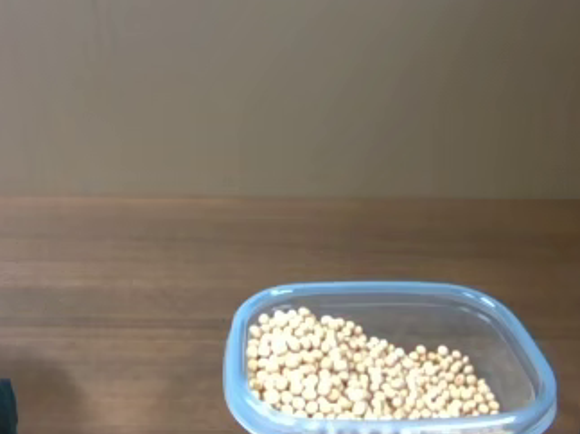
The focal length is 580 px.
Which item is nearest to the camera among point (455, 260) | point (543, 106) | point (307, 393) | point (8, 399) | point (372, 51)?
point (8, 399)

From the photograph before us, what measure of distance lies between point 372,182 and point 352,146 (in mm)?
49

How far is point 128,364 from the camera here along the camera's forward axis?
38.8 cm

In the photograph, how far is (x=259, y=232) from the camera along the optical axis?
1.856 feet

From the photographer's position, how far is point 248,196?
0.639m

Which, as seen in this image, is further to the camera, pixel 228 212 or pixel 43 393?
pixel 228 212

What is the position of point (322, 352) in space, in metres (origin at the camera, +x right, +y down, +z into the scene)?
(0.017, 0.071, 0.308)

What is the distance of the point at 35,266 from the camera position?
493 millimetres

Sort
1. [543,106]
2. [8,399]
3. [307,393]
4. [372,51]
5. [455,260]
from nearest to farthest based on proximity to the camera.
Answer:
[8,399] < [307,393] < [455,260] < [372,51] < [543,106]

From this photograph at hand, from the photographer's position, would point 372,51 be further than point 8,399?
Yes

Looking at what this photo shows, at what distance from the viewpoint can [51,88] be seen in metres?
0.574

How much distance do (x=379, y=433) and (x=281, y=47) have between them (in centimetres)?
41.7

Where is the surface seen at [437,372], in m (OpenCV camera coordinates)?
(0.086, 0.091, 0.340)

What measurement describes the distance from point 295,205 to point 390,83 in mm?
160

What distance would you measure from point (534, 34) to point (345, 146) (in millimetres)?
221

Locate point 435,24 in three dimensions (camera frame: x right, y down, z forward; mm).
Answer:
(144, -191, 569)

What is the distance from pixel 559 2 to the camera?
0.567m

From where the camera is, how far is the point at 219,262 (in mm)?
510

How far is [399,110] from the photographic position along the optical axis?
607 millimetres

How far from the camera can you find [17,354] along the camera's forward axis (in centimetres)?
39.2

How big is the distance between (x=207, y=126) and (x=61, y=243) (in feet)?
0.601

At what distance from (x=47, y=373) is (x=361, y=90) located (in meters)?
0.391

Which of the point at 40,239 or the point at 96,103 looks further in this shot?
the point at 96,103
